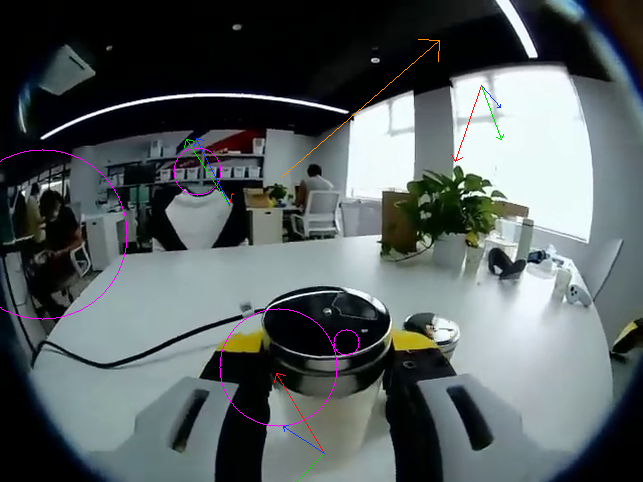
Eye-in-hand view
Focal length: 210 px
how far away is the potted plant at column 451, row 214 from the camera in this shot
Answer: 64.8 cm
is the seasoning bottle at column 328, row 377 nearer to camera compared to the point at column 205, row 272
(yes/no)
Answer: Yes
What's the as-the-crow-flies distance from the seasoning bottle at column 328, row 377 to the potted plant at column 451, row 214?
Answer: 73.7 cm
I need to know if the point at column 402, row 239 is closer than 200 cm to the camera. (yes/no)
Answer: Yes
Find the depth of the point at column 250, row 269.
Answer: 58.3 cm
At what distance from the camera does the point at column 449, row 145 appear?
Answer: 205.7 cm
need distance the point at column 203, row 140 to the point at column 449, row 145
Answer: 481.1 cm
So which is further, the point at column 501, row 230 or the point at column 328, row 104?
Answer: The point at column 328, row 104
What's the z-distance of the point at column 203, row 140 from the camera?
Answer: 385.1 cm
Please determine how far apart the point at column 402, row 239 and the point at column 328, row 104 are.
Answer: 359.8 cm
